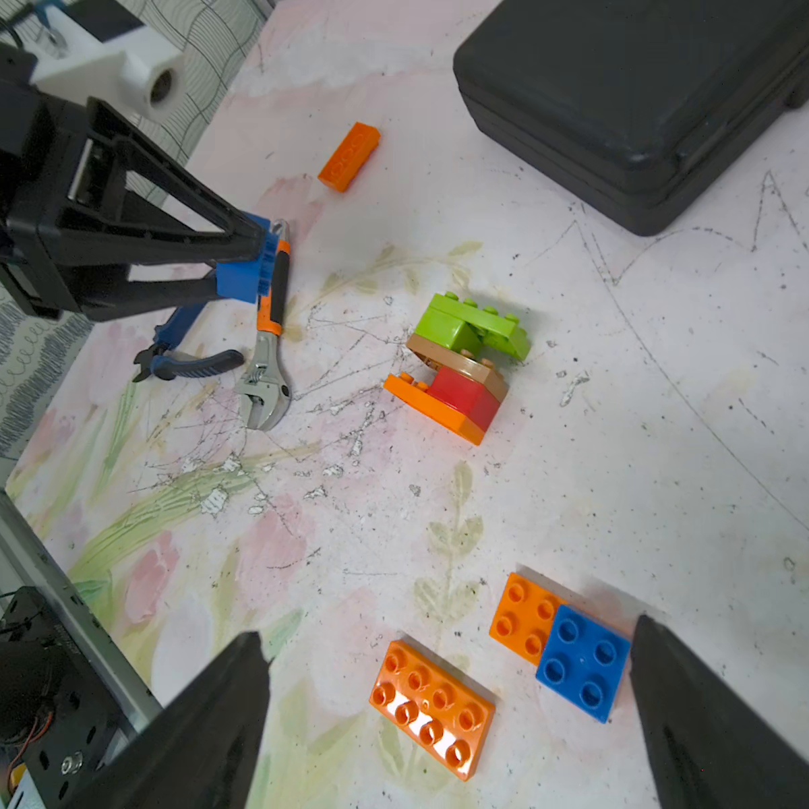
**To stack the blue square brick near 582,673 on top of the loose long orange brick near 432,708, which way across the picture must the blue square brick near 582,673 be moved, left or right?**
left

**If you scanned the image starting at its left edge, which would you reach last, the blue square brick near 582,673 or the loose long orange brick near 432,708?**
the blue square brick

